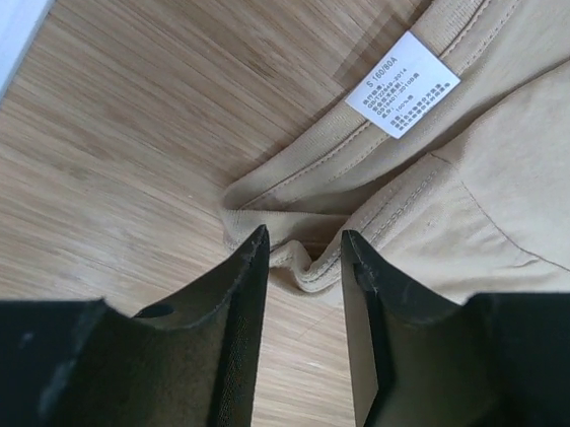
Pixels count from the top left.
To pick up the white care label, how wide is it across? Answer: 0.032 m
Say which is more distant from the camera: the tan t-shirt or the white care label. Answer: The tan t-shirt
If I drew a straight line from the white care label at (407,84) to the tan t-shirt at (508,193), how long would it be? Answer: 0.081 m
